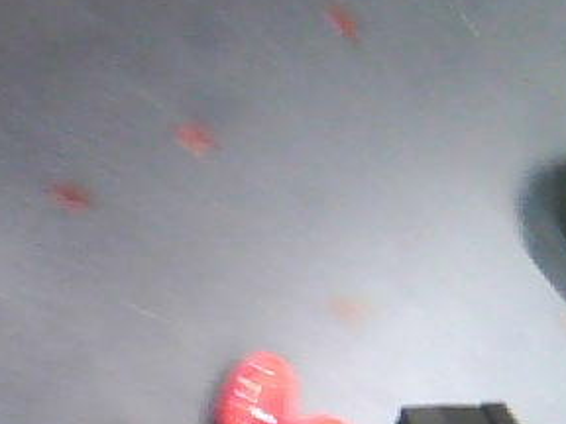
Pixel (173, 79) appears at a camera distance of 338 mm.
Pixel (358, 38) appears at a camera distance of 359 mm.
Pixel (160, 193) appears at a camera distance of 323 mm.
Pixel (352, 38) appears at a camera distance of 359 mm.
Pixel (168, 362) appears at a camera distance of 306 mm.
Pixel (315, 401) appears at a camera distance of 313 mm.
